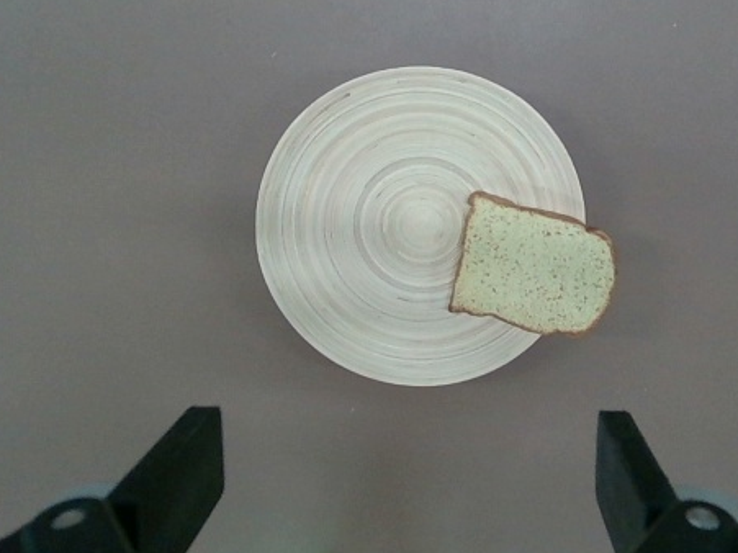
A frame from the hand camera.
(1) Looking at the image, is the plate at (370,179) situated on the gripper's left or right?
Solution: left
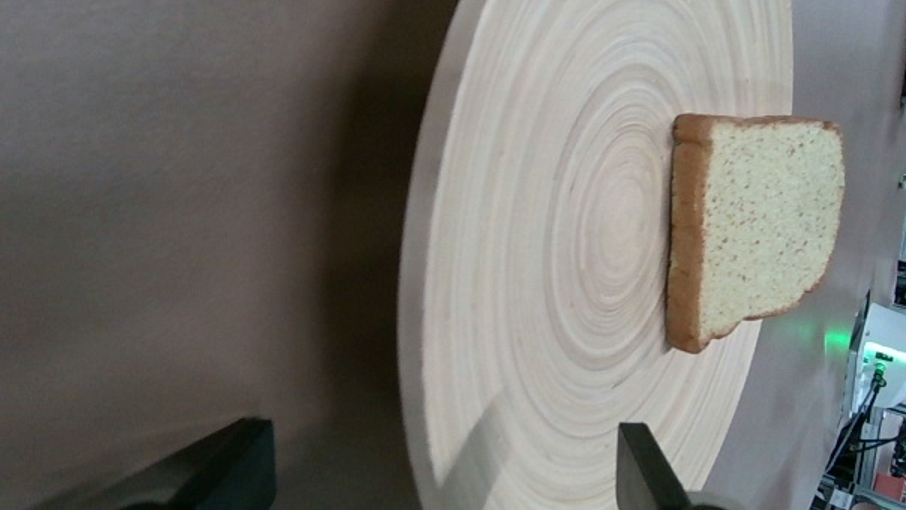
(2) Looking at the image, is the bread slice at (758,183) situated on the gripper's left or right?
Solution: right
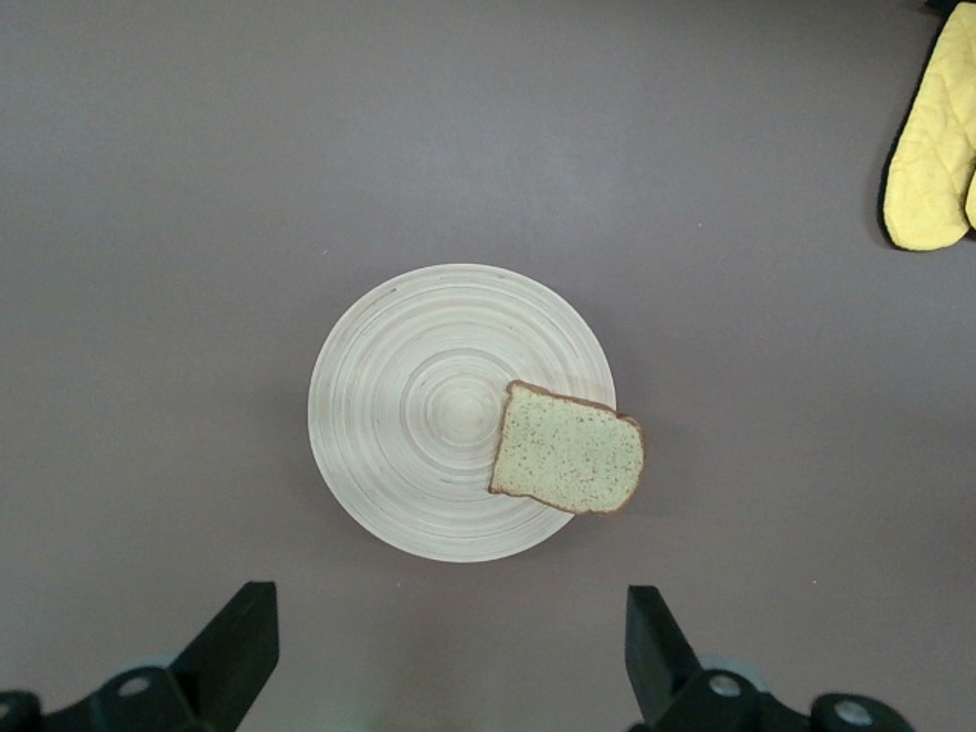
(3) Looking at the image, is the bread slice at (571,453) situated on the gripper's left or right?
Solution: right
